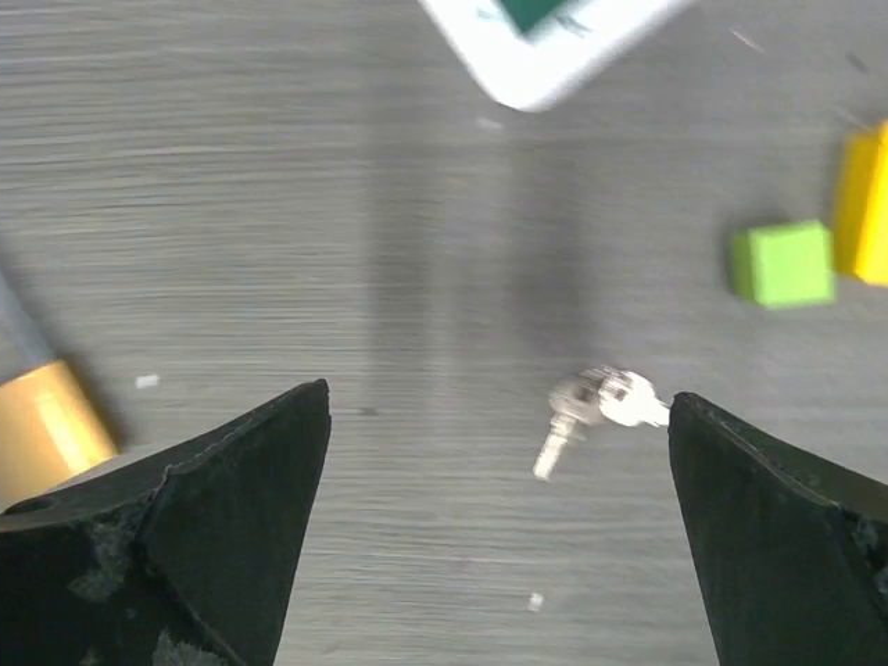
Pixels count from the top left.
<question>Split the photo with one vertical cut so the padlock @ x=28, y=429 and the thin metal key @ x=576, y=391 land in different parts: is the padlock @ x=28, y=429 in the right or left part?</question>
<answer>left</answer>
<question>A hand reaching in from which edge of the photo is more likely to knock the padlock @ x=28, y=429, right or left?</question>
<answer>left</answer>
